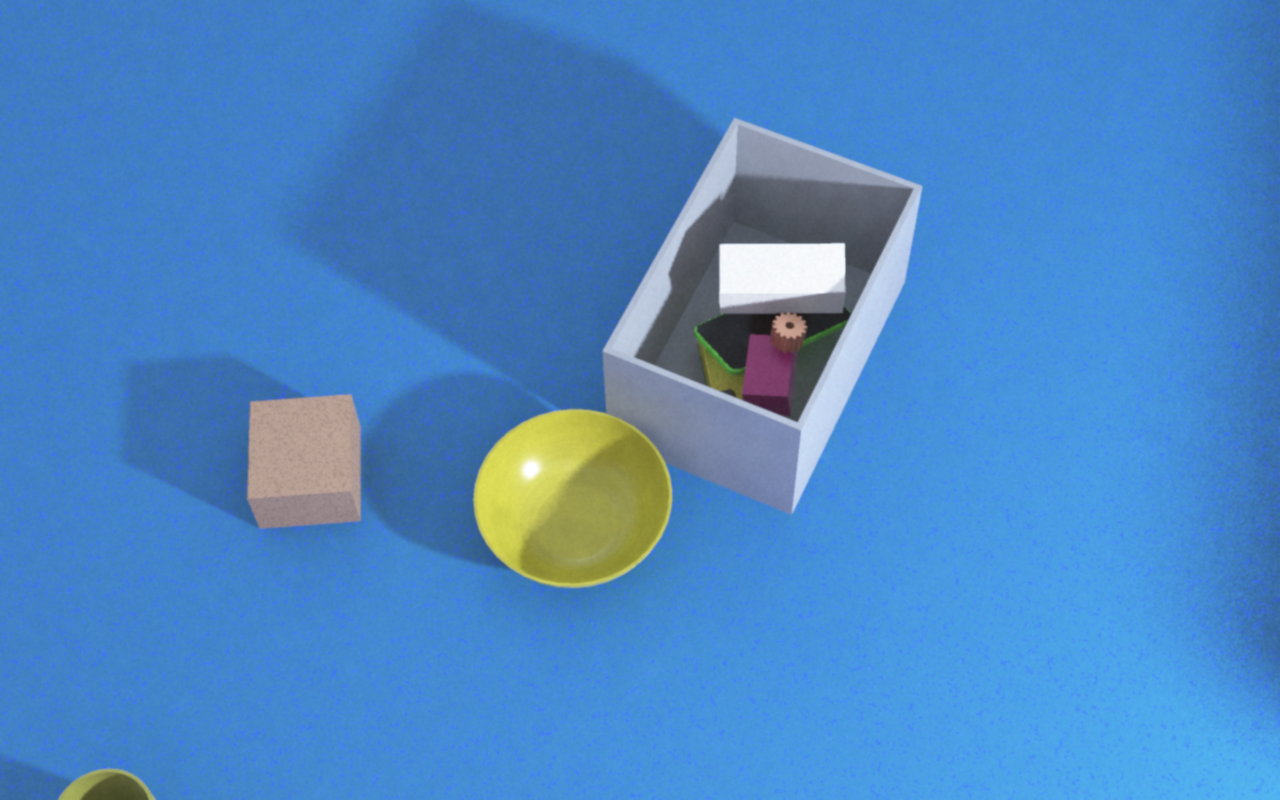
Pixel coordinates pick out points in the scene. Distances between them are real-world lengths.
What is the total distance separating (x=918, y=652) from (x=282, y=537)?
24.59 inches

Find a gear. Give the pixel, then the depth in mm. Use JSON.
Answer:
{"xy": [788, 333], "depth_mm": 1851}

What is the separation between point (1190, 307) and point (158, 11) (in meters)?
1.20

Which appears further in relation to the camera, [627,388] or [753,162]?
[753,162]

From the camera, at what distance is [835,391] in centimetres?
186.2

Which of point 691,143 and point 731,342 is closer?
point 731,342

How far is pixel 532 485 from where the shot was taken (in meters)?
1.91

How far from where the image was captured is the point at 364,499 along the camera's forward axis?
1917 millimetres

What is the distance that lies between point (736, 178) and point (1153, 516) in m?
0.54

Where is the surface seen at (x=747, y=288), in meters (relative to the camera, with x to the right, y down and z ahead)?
(0.103, -0.106, 1.850)

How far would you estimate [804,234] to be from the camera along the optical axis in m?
2.03

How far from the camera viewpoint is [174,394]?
6.499ft

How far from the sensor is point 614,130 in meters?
2.14

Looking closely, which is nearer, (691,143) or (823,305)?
(823,305)

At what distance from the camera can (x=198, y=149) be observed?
7.011 feet

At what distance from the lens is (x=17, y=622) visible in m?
1.86

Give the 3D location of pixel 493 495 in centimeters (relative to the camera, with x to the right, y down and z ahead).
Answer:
(-14.2, 9.2, 187.8)

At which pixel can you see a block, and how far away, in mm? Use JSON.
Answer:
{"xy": [769, 376], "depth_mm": 1861}

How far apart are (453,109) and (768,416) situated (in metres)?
0.61
